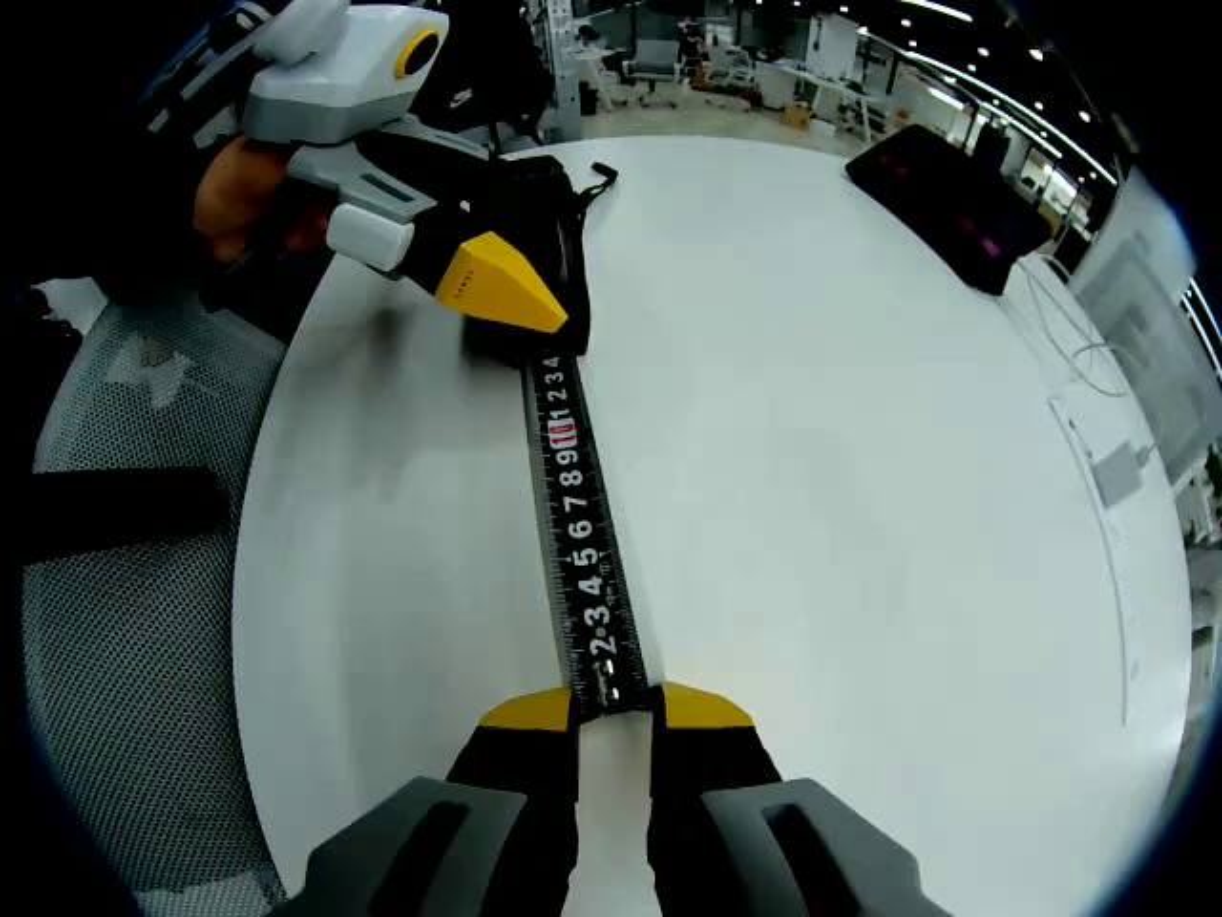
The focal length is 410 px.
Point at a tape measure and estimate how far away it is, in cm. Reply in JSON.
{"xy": [592, 606], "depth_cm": 11.6}
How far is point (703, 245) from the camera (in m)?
0.23
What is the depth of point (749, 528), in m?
0.15
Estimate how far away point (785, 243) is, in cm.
23.1
